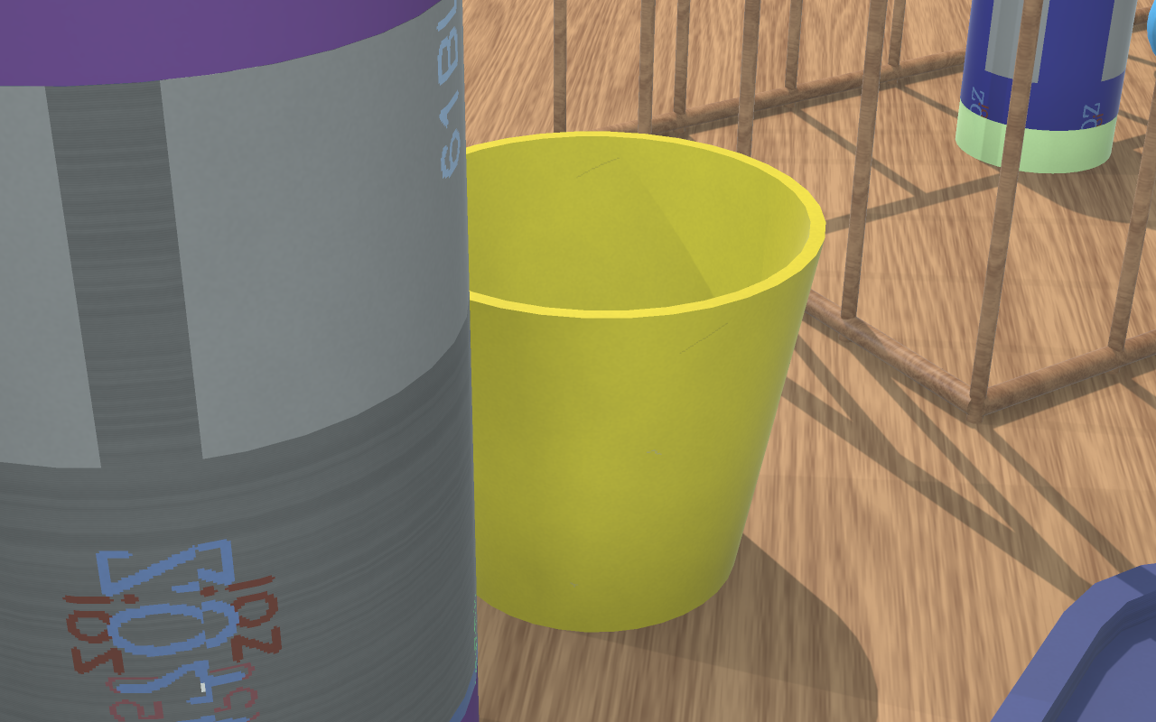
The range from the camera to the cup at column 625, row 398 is 31.4 centimeters.
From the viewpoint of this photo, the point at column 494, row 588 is 35.5 centimeters away.
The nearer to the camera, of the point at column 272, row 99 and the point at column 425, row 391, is the point at column 272, row 99.
